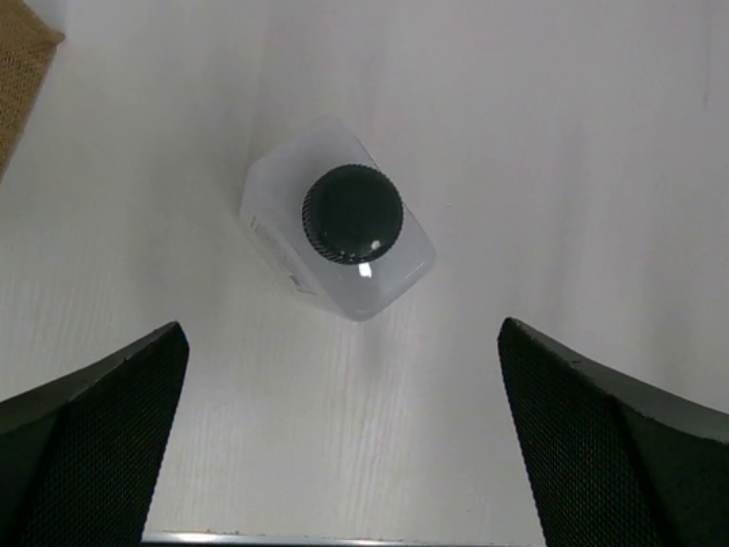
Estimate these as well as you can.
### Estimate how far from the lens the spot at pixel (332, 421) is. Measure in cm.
It's 36.5 cm away.

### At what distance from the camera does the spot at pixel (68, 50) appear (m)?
About 0.320 m from the camera.

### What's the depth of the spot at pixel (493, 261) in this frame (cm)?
The depth is 39.4 cm.

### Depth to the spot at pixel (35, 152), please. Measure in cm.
31.6 cm.

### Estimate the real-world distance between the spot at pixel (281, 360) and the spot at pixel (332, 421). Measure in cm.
About 5.6 cm apart.

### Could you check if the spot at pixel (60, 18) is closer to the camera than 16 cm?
No.

